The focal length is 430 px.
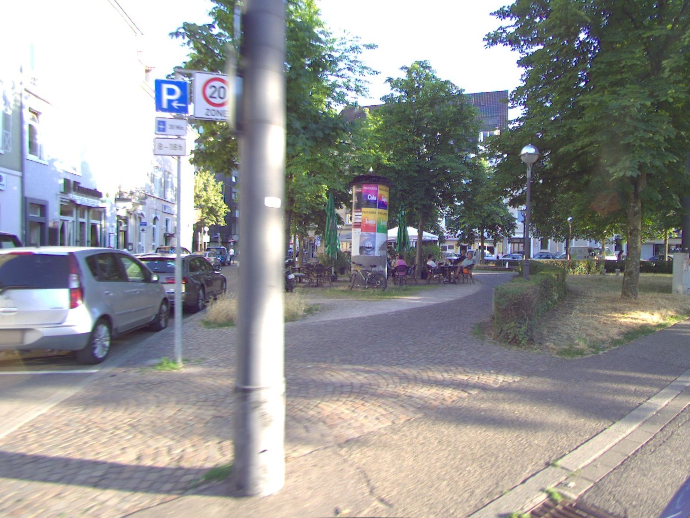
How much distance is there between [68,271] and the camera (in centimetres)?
572

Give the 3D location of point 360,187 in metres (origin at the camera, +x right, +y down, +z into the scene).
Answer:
(0.59, -2.49, 15.54)

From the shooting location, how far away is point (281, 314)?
8.83 meters

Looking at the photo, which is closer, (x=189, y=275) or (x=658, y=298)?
(x=189, y=275)

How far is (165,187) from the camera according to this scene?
3784cm

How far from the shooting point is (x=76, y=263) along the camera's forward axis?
5780mm

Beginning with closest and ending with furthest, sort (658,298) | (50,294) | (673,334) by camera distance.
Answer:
(50,294) < (673,334) < (658,298)

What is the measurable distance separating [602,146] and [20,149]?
22686 millimetres

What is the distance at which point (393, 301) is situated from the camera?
37.1ft

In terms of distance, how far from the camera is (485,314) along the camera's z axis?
919cm

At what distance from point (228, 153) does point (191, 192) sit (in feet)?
127

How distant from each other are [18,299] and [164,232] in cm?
3446

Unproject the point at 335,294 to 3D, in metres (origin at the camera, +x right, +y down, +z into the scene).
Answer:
(-0.29, 1.07, 13.55)

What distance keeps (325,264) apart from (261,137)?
1789 centimetres

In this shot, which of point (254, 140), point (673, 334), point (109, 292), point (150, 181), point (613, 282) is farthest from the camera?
point (150, 181)

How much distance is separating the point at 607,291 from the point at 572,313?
5327 mm

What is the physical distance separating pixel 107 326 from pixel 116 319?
0.21 meters

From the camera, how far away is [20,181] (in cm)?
1962

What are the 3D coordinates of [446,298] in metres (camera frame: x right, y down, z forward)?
(2.90, 1.08, 11.97)

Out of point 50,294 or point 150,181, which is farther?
point 150,181

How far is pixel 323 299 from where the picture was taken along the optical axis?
1210cm

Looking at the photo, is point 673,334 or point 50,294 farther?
point 673,334

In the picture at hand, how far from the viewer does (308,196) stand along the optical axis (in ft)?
85.4
